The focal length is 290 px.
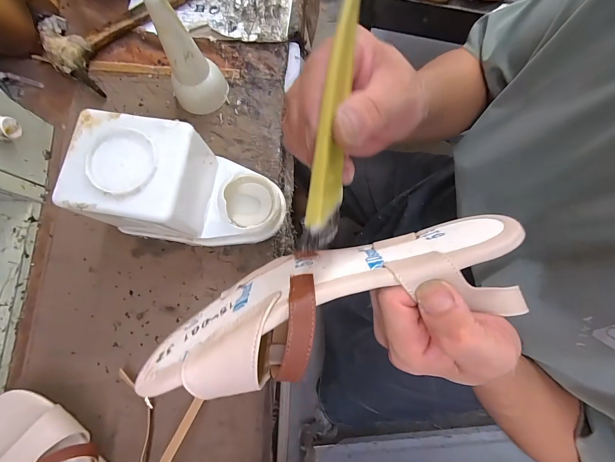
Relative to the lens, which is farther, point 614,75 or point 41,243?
point 41,243

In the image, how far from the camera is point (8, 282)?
1.165 feet

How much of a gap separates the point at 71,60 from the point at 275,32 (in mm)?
278

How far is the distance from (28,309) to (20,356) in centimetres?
5.4

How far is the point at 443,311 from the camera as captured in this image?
0.15 meters

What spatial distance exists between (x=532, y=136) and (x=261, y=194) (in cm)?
27.3

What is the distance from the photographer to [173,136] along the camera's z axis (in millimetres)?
275

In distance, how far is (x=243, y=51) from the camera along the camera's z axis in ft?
1.37

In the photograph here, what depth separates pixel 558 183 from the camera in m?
0.24

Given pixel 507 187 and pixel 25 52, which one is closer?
pixel 507 187

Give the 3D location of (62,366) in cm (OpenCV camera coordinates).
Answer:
(-28.5, 15.7, 34.1)

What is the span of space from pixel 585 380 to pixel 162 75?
57.4 centimetres

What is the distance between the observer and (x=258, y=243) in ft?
1.21

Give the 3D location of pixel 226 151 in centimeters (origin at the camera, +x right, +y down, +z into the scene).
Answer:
(-10.9, -10.7, 39.5)

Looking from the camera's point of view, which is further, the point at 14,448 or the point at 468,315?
the point at 14,448

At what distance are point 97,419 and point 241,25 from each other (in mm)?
534

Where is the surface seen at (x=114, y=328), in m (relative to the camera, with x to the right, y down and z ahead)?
(-0.231, 0.116, 0.351)

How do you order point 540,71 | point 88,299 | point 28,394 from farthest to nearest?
point 88,299 → point 28,394 → point 540,71

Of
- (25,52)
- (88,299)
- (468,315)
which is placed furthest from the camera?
(25,52)

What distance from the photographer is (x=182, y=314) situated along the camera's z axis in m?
0.35

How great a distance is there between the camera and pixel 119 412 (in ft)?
1.09

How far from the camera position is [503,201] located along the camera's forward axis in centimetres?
29.3

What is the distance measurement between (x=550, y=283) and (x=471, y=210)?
0.10 m
